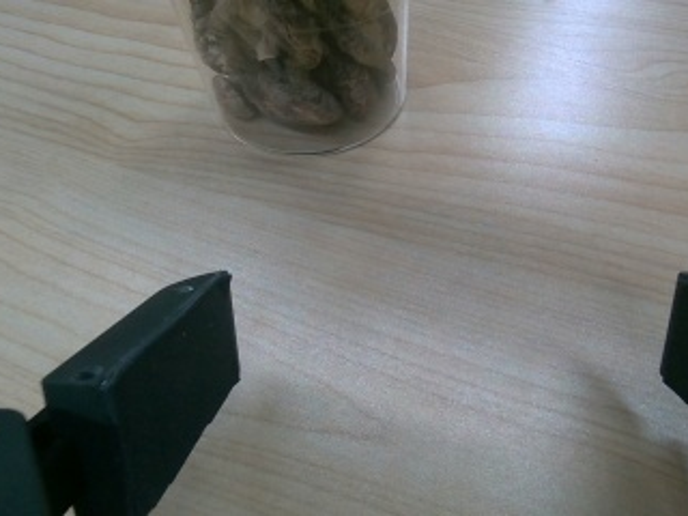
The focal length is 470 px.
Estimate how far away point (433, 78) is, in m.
0.168
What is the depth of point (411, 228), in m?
0.131
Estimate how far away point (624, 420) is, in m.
0.104
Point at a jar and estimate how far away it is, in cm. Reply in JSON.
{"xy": [302, 59], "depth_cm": 12.0}
